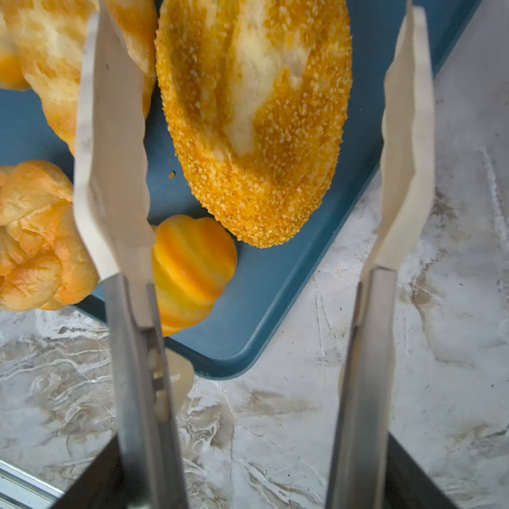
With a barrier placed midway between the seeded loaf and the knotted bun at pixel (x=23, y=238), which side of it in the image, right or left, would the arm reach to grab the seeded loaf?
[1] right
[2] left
1

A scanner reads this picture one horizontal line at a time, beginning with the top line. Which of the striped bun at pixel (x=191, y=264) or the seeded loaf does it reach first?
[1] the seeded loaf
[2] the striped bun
1

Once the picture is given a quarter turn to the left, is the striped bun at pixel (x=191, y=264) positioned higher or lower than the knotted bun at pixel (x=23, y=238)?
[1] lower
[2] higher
2

